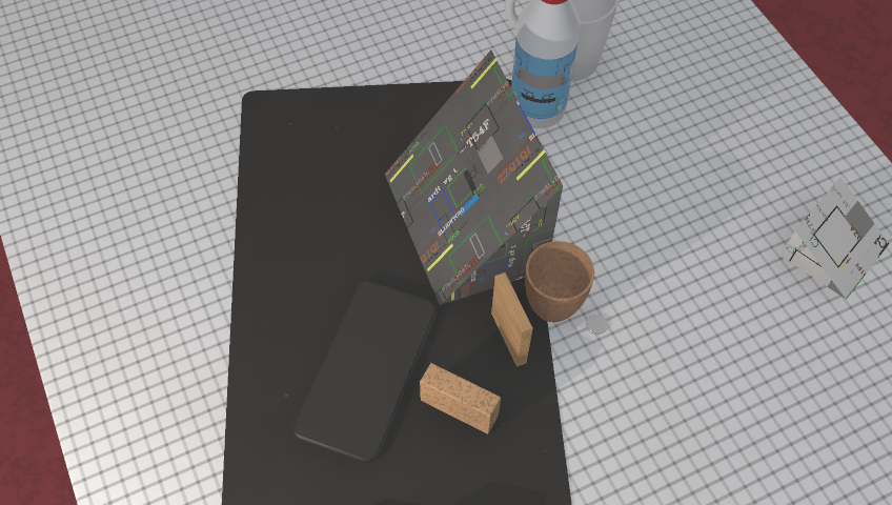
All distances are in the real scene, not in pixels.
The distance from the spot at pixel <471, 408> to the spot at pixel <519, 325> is 7.5 cm.
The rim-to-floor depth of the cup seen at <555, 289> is 5.3 cm.
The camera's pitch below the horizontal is 59°.
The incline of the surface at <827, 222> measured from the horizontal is 32°.
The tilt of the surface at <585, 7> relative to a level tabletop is 86°.
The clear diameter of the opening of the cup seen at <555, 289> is 5.2 cm.
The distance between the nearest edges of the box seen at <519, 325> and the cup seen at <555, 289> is 1.7 cm.
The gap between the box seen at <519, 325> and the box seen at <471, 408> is 4.6 cm.
